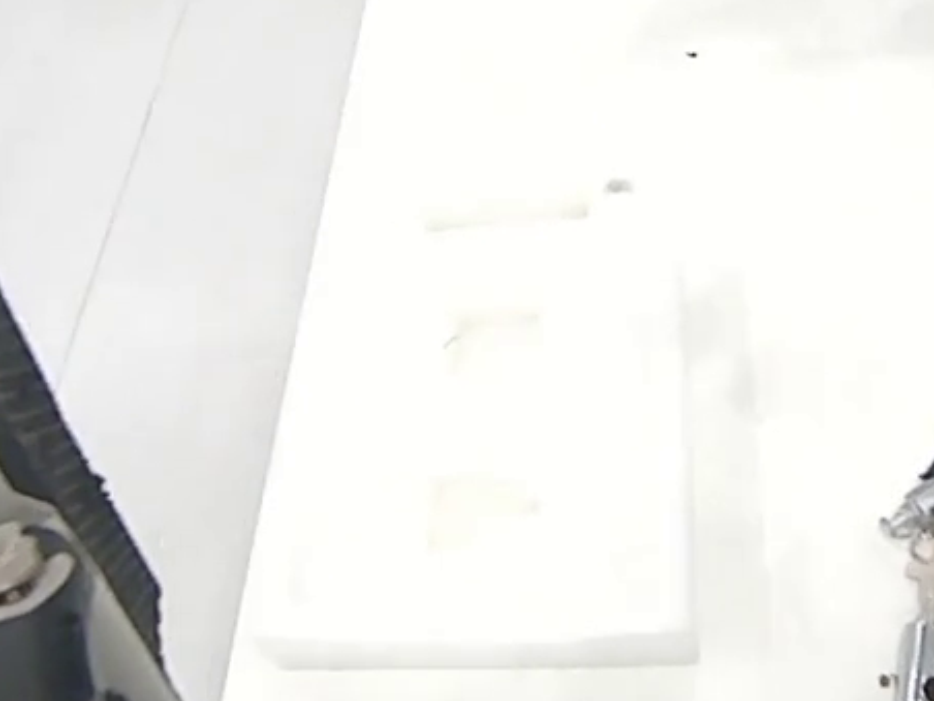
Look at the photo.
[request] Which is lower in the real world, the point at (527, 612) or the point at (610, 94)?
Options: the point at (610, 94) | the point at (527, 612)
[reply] the point at (610, 94)
